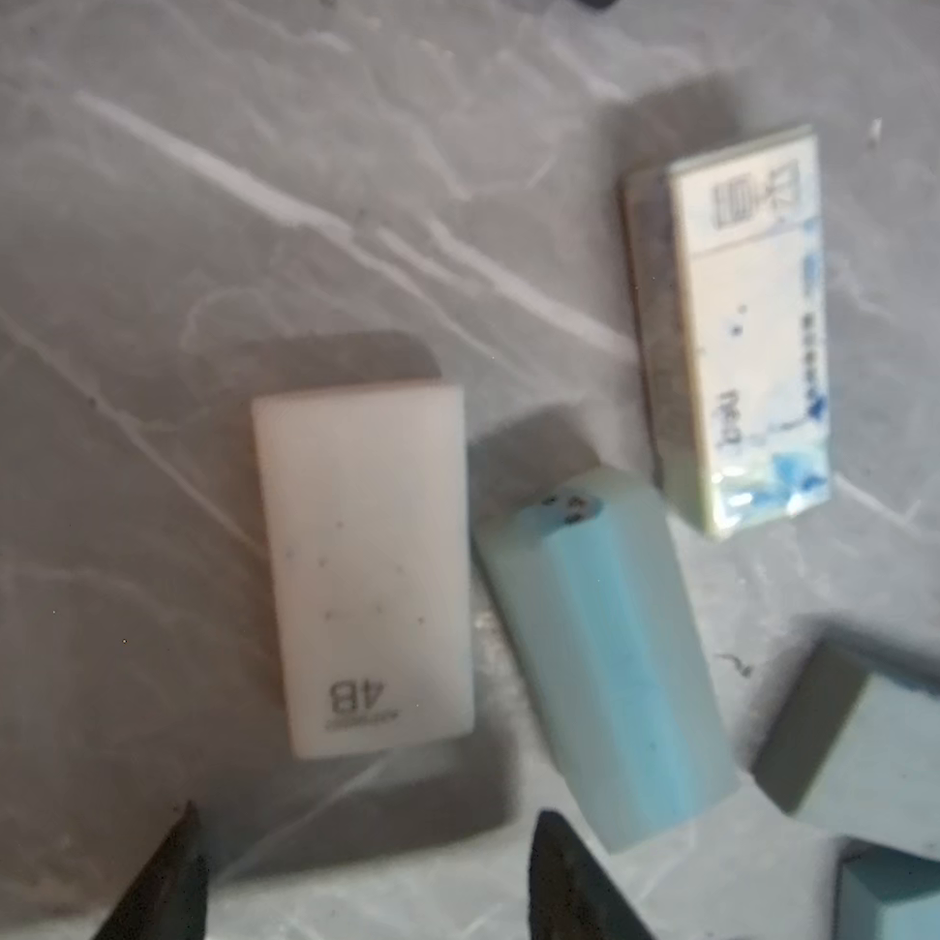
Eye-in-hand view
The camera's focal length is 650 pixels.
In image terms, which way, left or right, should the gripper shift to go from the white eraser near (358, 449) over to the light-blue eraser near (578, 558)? right
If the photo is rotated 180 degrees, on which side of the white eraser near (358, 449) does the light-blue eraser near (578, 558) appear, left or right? left
